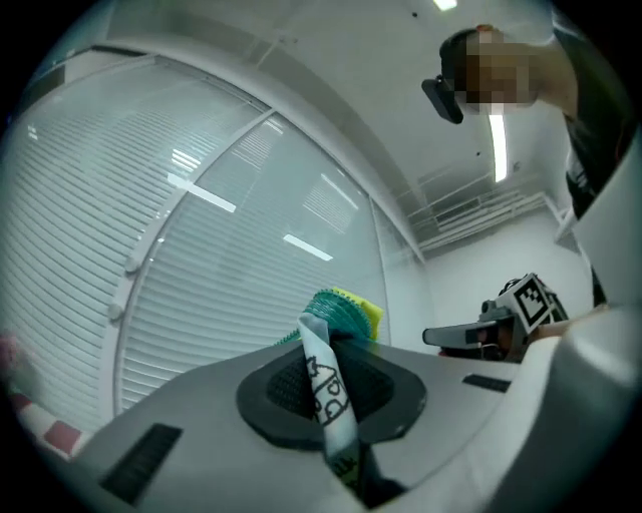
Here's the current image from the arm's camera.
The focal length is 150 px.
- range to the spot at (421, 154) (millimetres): 1748
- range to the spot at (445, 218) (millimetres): 2226
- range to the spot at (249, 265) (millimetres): 406
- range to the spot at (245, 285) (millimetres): 378
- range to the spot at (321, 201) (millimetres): 772
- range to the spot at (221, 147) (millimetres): 422
